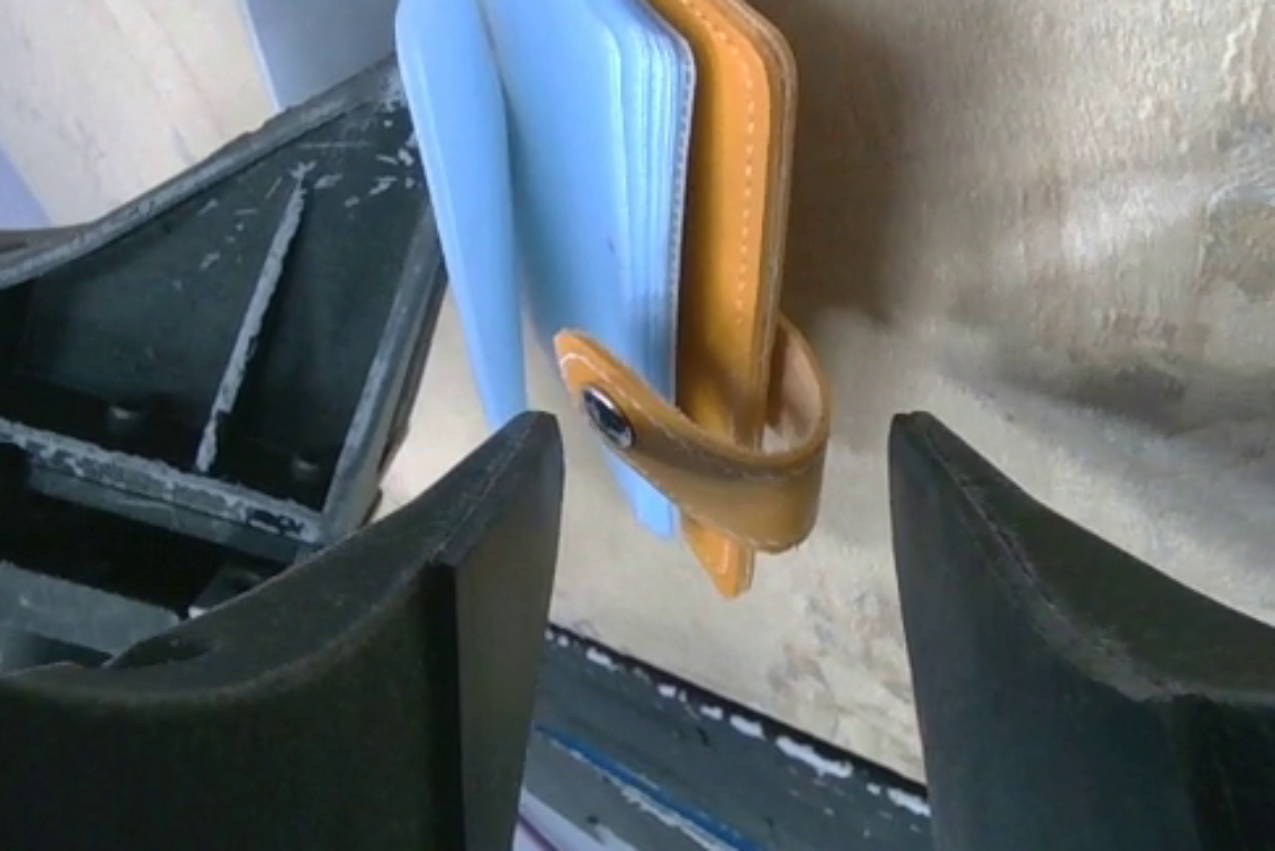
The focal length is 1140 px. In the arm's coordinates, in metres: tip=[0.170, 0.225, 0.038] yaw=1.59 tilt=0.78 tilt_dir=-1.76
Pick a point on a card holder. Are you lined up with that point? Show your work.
Card holder: at (726, 438)
Spot straight below the gripper: (723, 436)
Error right in the picture ≈ 0.002 m
Error up in the picture ≈ 0.003 m
Picture right, in the arm's axes = (cos(yaw), sin(yaw)) = (cos(1.59), sin(1.59)) = (-0.019, 1.000)
Picture up, in the arm's axes = (-sin(yaw), cos(yaw)) = (-1.000, -0.019)
Move = error right × picture right + error up × picture up = 0.002 × (-0.019, 1.000) + 0.003 × (-1.000, -0.019) = (-0.003, 0.002) m
Target = tip + move = (0.170, 0.225) + (-0.003, 0.002) = (0.167, 0.227) m
Length of the move = √((-0.003)² + 0.002²) = 0.004 m
Lined up (within 0.02 m)? 0.004 < 0.02, so yes
